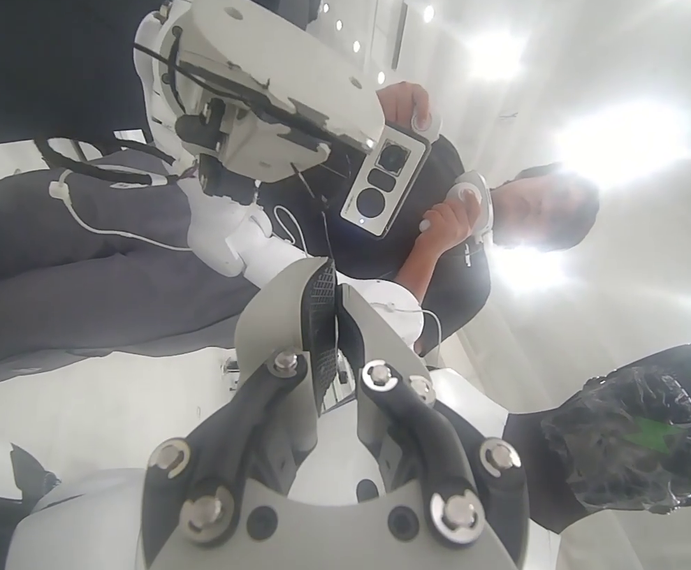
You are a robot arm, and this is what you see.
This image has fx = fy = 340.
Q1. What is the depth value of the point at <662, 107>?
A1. I'd estimate 3.3 m.

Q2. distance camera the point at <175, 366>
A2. Somewhere near 3.0 m.

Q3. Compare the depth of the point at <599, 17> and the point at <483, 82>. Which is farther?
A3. The point at <483, 82> sits farther back.

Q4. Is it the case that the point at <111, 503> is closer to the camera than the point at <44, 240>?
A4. yes

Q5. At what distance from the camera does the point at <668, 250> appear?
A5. About 3.5 m.

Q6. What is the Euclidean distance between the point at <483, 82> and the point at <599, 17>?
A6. Best guess: 1.5 m.

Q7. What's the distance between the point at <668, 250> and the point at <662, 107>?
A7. Estimated: 1.5 m.

